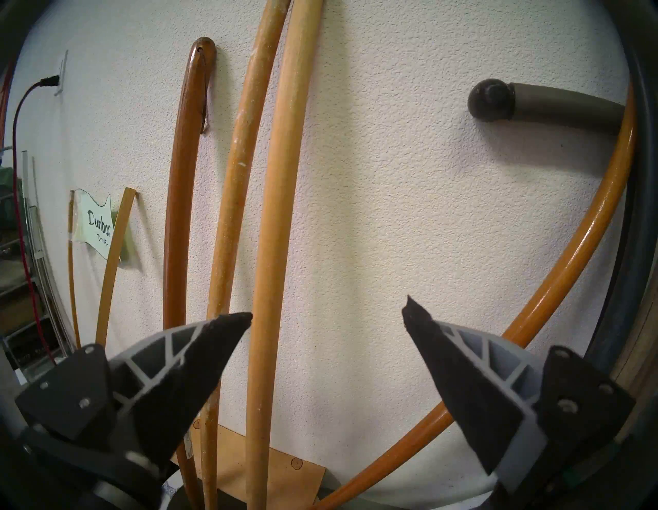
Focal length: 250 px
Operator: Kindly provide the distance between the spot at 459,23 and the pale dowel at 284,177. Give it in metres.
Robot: Roughly 0.24 m
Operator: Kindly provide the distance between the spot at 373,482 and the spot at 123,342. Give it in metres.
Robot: Roughly 0.72 m
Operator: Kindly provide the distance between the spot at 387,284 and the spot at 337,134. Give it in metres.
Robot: Roughly 0.19 m
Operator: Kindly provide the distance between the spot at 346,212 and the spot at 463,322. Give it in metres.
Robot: Roughly 0.20 m
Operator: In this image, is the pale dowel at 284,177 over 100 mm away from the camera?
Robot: Yes
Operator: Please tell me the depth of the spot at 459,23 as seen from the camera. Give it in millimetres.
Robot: Roughly 201 mm
